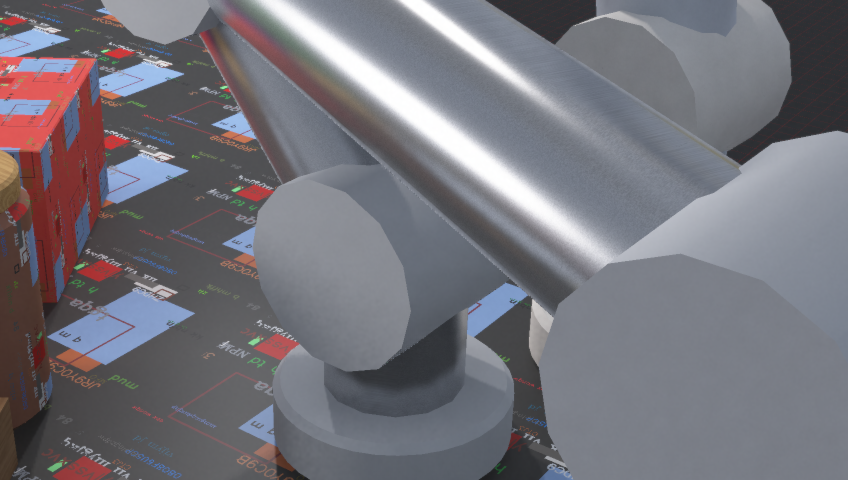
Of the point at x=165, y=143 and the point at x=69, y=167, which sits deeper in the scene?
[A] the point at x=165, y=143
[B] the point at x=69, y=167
A
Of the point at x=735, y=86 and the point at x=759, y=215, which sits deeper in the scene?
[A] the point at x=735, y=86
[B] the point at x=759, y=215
A
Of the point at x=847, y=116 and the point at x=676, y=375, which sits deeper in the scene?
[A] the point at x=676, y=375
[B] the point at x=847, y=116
B
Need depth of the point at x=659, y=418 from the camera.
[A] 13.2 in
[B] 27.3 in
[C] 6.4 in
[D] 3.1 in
A
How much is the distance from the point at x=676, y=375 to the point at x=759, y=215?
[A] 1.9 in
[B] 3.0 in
A
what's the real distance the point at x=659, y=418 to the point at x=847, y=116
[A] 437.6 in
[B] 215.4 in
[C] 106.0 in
C
